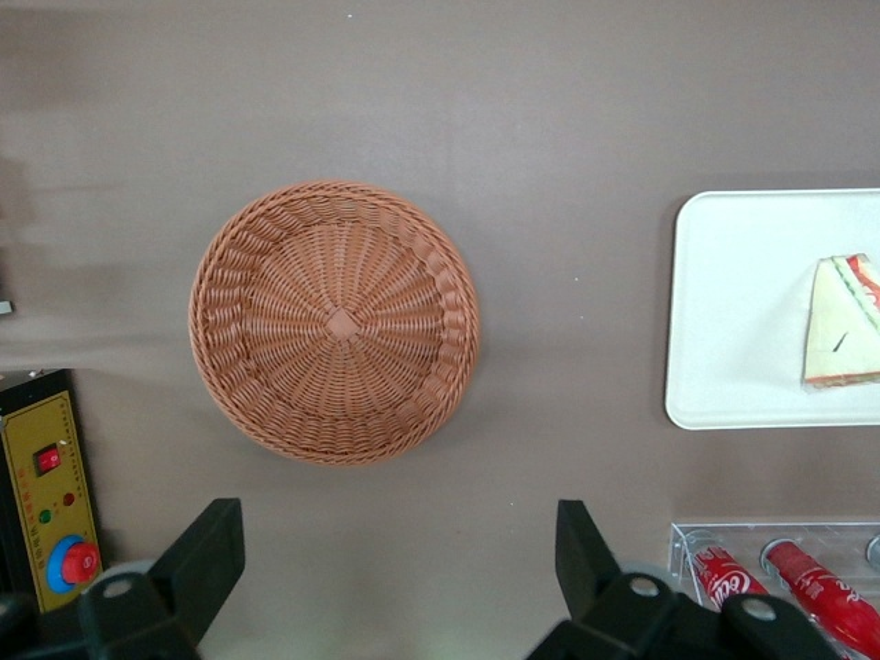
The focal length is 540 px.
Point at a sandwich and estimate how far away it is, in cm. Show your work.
Position in the image: (842, 323)
Edge pixels: (841, 256), (841, 385)
Size in pixels = 385 - 256 = 129 px
Physical size ~ 14.1 cm
Depth = focal length * physical size / size in pixels = 540 * 14.1 / 129 = 59.0 cm
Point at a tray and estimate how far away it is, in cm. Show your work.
Position in the image: (728, 301)
Edge pixels: (772, 191), (772, 426)
Size in pixels = 426 - 191 = 235 px
Physical size ~ 26.6 cm
Depth = focal length * physical size / size in pixels = 540 * 26.6 / 235 = 61.1 cm
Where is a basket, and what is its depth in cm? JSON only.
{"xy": [336, 323], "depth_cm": 58.1}
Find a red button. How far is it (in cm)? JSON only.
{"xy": [50, 458], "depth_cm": 55.7}
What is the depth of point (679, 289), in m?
0.587
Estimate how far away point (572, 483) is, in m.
0.634
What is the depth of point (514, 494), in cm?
63.6
